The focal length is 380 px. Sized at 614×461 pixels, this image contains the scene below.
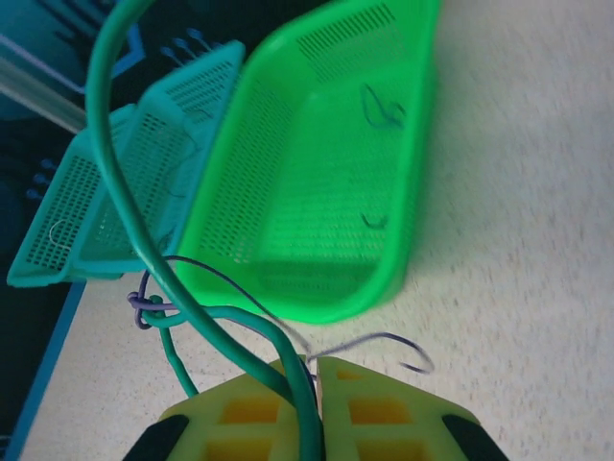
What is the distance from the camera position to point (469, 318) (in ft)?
1.026

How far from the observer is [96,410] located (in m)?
0.556

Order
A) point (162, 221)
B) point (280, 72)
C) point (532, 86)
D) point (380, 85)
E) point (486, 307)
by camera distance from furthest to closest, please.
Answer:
point (162, 221)
point (280, 72)
point (380, 85)
point (532, 86)
point (486, 307)

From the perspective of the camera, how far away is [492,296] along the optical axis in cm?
30.9

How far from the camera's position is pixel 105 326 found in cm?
63.8

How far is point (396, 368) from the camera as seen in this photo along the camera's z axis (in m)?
0.330

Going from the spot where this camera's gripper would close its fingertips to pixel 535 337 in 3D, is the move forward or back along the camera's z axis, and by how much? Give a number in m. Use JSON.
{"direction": "forward", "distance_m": 0.187}

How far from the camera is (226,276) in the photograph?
1.442 ft

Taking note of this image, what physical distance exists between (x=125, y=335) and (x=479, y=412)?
0.521 m

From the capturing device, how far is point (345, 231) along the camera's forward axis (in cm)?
41.8

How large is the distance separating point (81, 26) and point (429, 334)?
2.357ft

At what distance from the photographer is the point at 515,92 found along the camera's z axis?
0.371 m

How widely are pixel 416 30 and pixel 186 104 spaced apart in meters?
0.431

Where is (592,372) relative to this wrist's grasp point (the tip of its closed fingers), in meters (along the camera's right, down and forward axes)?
(0.192, 0.059, 0.161)

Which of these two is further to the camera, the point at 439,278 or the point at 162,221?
the point at 162,221

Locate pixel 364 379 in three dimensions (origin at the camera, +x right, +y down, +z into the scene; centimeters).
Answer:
(1.1, 2.9, 7.6)

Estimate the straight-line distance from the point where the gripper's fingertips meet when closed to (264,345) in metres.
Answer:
0.347

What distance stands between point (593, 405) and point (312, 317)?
0.197m

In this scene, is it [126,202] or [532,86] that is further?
[532,86]

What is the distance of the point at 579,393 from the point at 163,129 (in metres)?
0.693

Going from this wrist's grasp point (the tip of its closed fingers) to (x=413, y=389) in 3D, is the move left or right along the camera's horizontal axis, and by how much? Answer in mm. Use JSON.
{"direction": "right", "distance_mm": 19}

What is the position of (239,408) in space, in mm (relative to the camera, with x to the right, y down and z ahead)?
(-13, 33, 71)

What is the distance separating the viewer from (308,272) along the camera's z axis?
0.425 m

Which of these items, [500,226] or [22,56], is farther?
[22,56]

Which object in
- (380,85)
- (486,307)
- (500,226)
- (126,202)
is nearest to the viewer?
(126,202)

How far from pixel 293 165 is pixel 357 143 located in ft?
0.319

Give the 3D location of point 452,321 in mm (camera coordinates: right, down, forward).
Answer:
(123, 74, 320)
